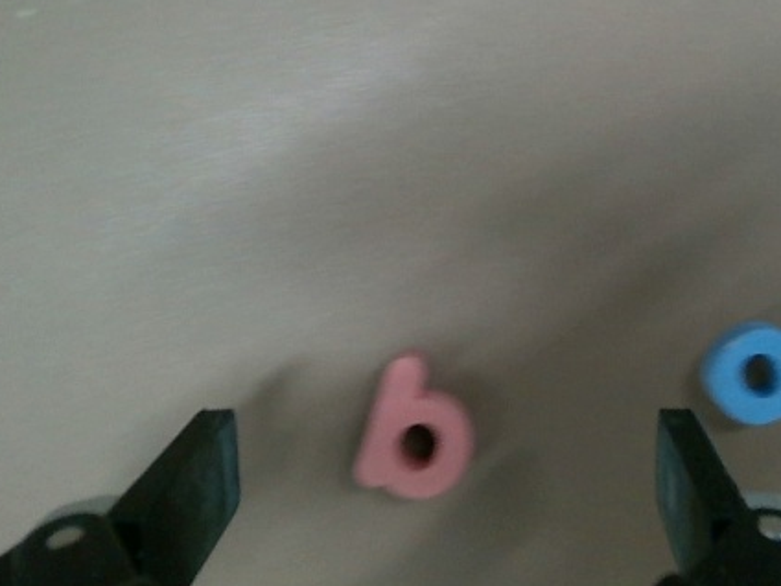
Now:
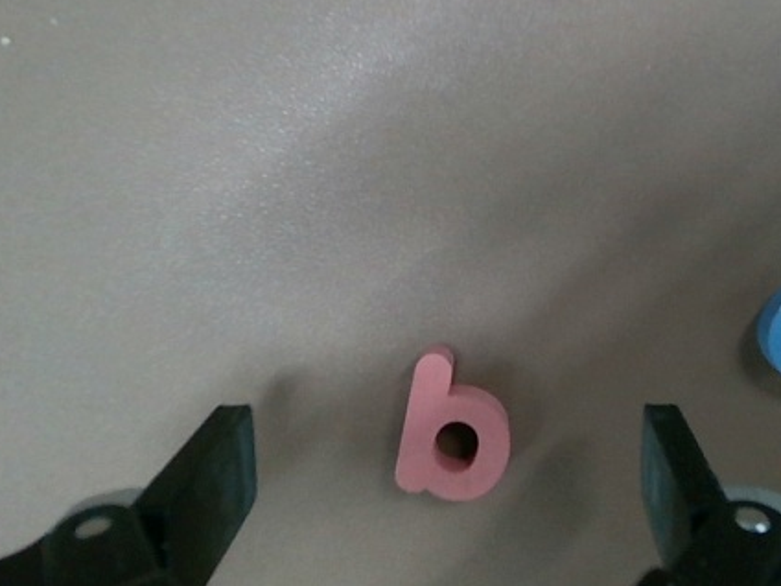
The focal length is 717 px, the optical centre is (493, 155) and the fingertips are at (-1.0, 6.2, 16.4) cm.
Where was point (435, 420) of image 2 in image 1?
[402, 420]
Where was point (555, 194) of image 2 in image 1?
[537, 220]
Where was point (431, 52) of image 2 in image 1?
[436, 75]
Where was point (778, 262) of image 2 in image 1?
[728, 305]
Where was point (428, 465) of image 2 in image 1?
[389, 462]
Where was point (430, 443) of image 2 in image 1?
[393, 441]
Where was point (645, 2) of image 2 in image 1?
[637, 54]
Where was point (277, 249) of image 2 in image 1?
[267, 244]
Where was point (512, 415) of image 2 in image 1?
[476, 422]
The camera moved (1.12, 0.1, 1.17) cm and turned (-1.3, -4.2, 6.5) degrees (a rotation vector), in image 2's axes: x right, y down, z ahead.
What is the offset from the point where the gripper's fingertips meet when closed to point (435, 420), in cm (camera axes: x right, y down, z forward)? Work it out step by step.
Match in image 1: (402, 420)
Lens distortion: small
With the camera's turn undone = (402, 420) rotated by (1.3, 4.2, -6.5) degrees = (485, 406)
Shift in x = 485 − 435 = 50 px
Pixels from centre = 485 − 493 = -8 px
Depth = (focal length × move right − pixels from centre × move ahead) / shift = (717 × 1.12 − (-8) × 1.17) / 50 = (803.04 − (-9.36)) / 50 = 812.4 / 50 = 16.2 cm
Right of the camera = (x − centre x) × depth / focal length = (435 − 493) × 16.2 / 717 = -1.3 cm
Down from the camera = (y − centre y) × depth / focal length = (420 − 155) × 16.2 / 717 = 6.0 cm
Offset = (right, down, depth) − fingertips = (-1.3, 6.0, 16.2) − (-1.0, 6.2, 16.4) = (-0.3, -0.2, -0.2) cm
Between the fingers? yes
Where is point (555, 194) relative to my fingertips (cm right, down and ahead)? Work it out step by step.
Match in image 1: (537, 220)
Lens distortion: small
With the camera's turn undone = (537, 220) rotated by (1.3, 4.2, -6.5) degrees = (596, 196)
Shift in x = 596 − 555 = 41 px
Pixels from centre = 596 − 493 = 103 px
Depth = (focal length × move right − pixels from centre × move ahead) / shift = (717 × 1.12 − 103 × 1.17) / 41 = (803.04 − 120.51) / 41 = 682.53 / 41 = 16.6 cm
Right of the camera = (x − centre x) × depth / focal length = (555 − 493) × 16.6 / 717 = 1.4 cm
Down from the camera = (y − centre y) × depth / focal length = (194 − 155) × 16.6 / 717 = 0.9 cm
Offset = (right, down, depth) − fingertips = (1.4, 0.9, 16.6) − (-1.0, 6.2, 16.4) = (2.4, -5.3, 0.2) cm
Between the fingers? no
